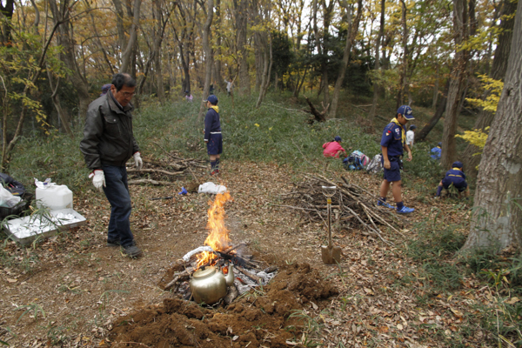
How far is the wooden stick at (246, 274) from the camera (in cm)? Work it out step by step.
Edges: (233, 265), (261, 283)
Real size ~ 41.1 cm
Size in the image = sqrt((261 - 233)**2 + (283 - 265)**2) = 33 px
Focal length ~ 280 px
Distance = focal length * real size / size in the image = 280 * 41.1 / 33 = 348.7 cm
